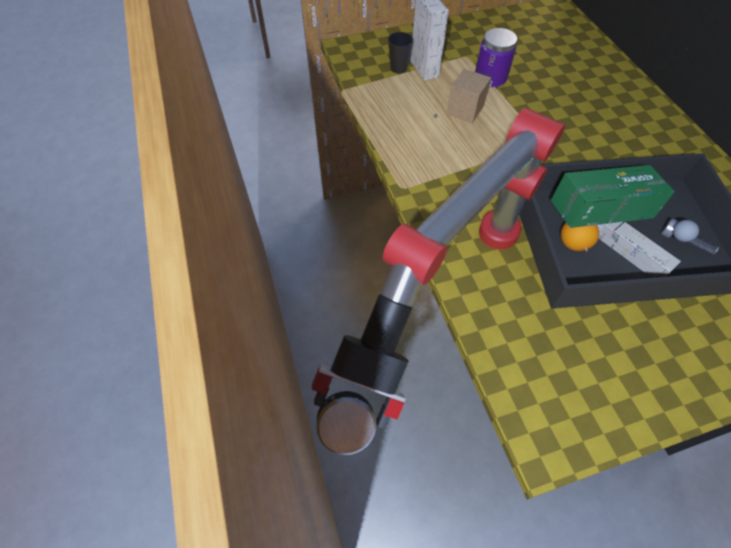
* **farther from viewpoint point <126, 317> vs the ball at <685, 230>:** Point <126, 317>.
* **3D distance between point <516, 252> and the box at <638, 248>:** 0.226 metres.
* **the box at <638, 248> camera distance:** 0.926 metres.
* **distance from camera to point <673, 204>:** 1.039 metres.
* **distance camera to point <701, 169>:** 1.020 metres.
